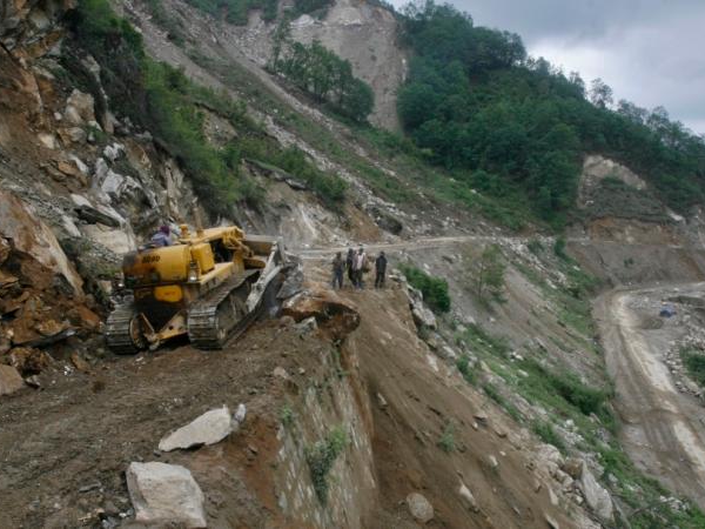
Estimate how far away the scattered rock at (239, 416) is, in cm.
642.2
